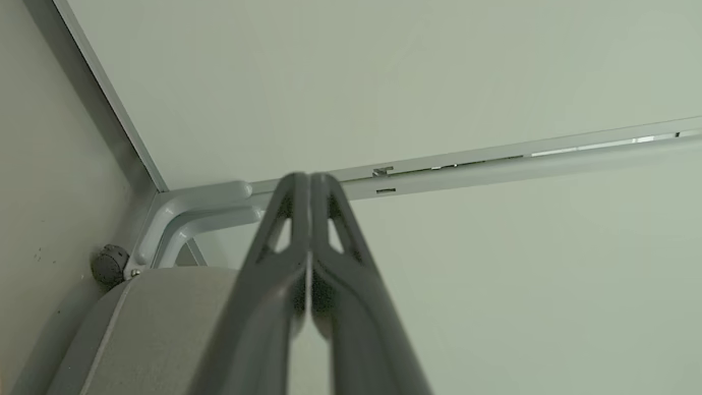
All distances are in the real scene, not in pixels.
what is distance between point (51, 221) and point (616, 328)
1.162 metres
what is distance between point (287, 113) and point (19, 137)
0.397 metres
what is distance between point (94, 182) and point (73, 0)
0.308 metres
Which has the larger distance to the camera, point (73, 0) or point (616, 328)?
point (616, 328)
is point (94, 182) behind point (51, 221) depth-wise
yes
